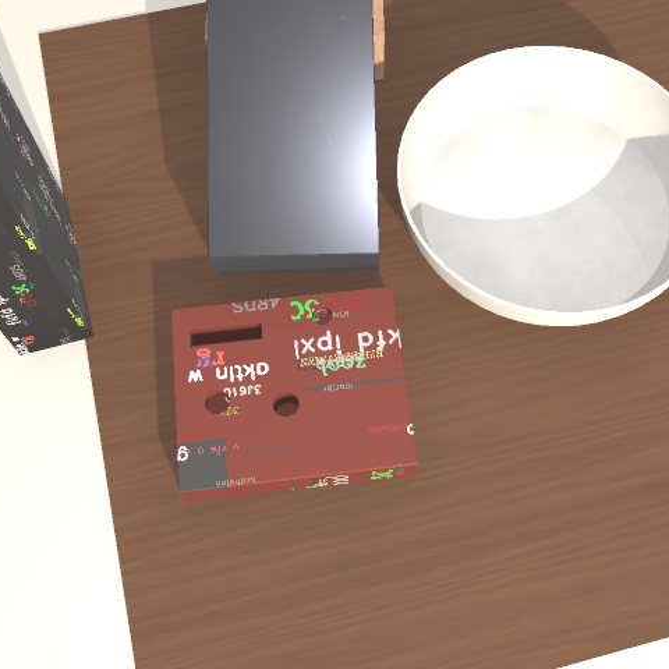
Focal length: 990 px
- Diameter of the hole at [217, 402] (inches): 0.4
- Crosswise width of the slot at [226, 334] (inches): 0.3
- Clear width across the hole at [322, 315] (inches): 0.3
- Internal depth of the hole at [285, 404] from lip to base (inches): 0.5
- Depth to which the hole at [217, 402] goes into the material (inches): 0.2
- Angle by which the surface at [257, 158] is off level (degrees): 17
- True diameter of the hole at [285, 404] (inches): 0.4
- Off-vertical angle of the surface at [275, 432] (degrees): 90
